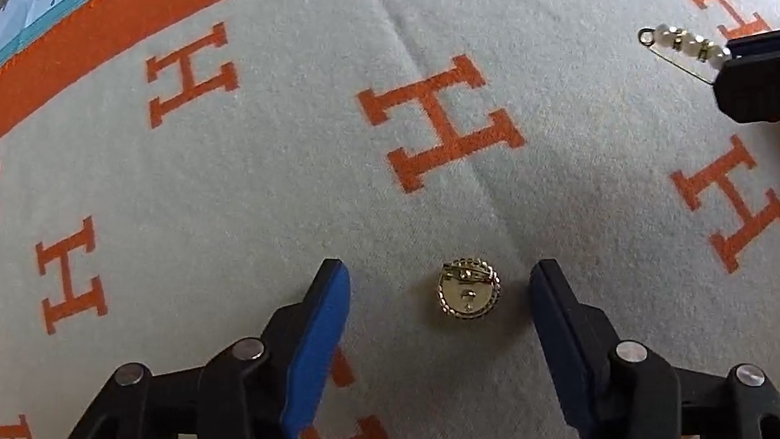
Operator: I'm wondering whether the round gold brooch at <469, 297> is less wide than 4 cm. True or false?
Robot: true
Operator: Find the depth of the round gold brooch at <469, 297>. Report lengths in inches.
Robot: It's 4.7 in away.
